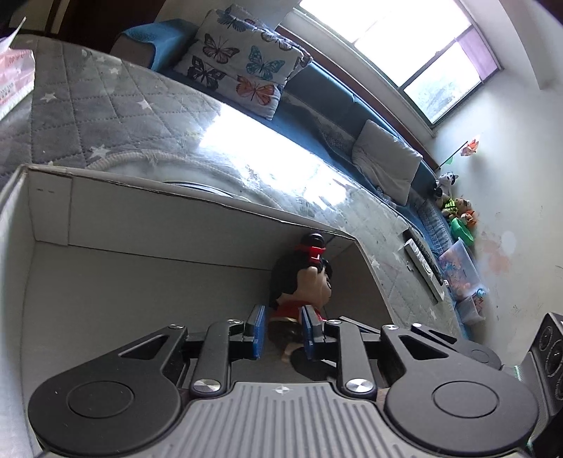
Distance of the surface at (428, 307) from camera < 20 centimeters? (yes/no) No.
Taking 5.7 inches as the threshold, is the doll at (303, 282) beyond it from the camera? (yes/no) Yes.
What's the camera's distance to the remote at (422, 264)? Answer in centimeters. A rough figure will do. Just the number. 50
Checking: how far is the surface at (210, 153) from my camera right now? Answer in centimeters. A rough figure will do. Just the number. 29
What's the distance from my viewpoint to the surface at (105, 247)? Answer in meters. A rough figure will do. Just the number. 0.15
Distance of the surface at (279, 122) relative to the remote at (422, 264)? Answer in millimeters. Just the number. 1134
